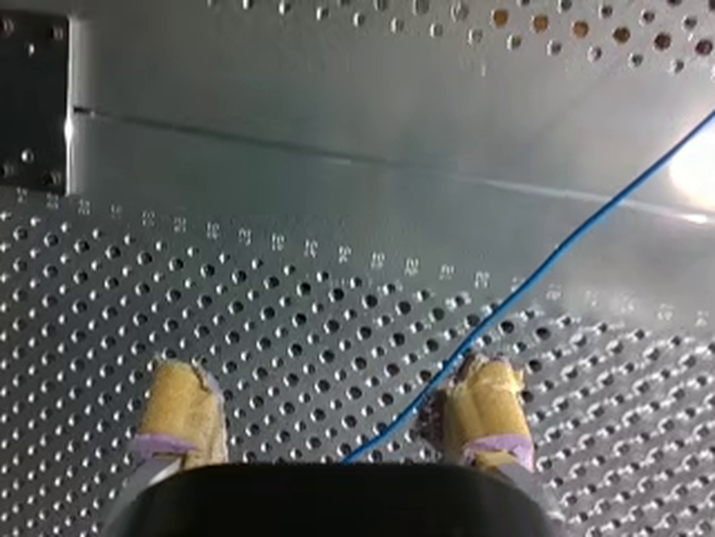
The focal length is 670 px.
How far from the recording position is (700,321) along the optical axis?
378 millimetres

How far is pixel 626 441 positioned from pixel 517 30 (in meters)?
0.241

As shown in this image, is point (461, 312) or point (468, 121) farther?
point (461, 312)

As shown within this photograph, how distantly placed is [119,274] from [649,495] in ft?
1.140

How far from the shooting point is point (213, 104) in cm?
37.6

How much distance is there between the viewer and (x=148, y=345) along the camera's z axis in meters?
0.420

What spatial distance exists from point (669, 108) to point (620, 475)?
0.212 metres

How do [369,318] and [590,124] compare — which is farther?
[369,318]

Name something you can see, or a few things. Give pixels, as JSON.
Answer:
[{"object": "blue cable", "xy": [575, 233]}]

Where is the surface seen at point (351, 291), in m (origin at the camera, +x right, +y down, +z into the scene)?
(-0.003, 0.014, 0.396)

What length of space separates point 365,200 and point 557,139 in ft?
0.348

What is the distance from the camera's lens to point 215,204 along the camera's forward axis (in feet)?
1.283

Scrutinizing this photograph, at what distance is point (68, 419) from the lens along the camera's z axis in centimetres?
44.1

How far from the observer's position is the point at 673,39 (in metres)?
0.343

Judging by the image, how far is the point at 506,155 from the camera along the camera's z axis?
36.6 cm

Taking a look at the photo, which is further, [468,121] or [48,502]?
[48,502]

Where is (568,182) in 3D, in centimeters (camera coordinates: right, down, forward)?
(11.2, -4.6, 36.6)

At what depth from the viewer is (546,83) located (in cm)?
35.4
